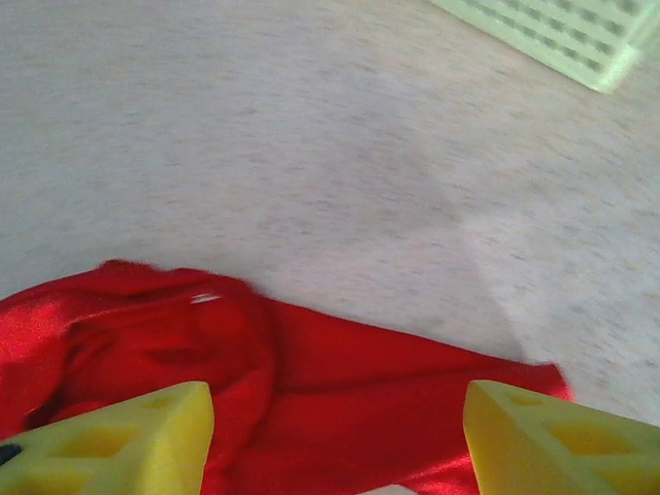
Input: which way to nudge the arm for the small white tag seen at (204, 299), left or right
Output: Left.
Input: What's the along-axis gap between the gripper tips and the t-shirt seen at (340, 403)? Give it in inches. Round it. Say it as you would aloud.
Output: Four inches.
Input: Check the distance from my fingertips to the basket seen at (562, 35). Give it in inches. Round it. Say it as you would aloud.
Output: Ten inches.
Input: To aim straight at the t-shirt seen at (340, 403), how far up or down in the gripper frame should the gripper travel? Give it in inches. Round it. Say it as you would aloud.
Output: Five inches down.
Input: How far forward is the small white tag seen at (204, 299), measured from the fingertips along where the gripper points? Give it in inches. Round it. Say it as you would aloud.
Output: Six inches.
